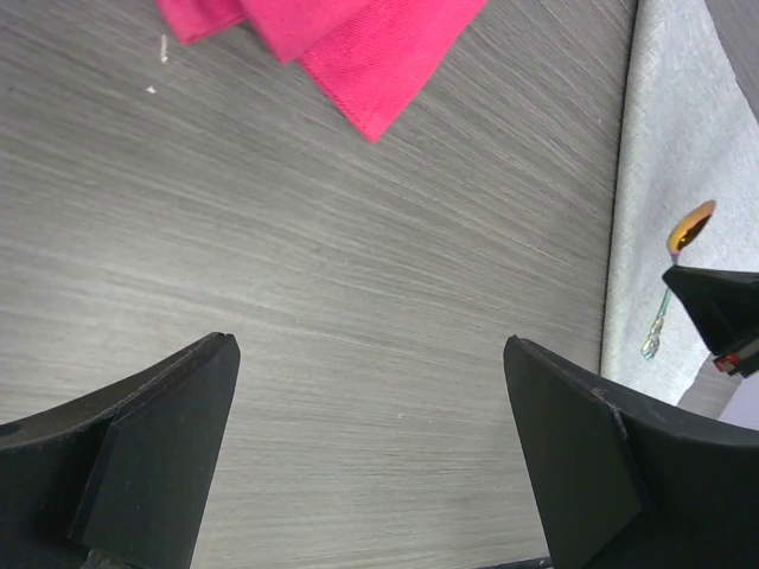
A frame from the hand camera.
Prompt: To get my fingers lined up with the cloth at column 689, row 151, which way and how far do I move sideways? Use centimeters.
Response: Right 27.8cm.

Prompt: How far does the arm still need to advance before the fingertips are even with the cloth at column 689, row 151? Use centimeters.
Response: Around 26.8cm.

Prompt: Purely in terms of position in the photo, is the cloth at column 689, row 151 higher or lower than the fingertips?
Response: Higher.

